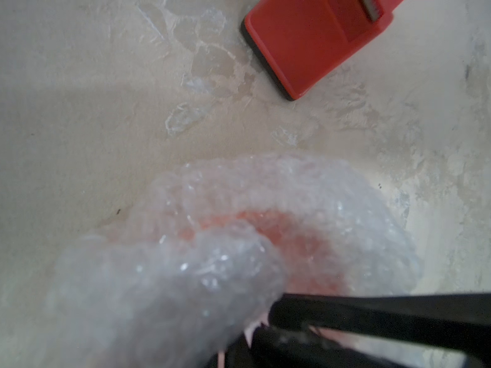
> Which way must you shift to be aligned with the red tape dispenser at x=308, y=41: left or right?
Pretty sure it's right.
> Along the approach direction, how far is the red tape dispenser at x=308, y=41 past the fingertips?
About 8.9cm.
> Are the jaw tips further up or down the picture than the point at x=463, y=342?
The jaw tips are further up in the picture.
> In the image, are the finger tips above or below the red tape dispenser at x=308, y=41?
The finger tips appear below the red tape dispenser at x=308, y=41 in the image.
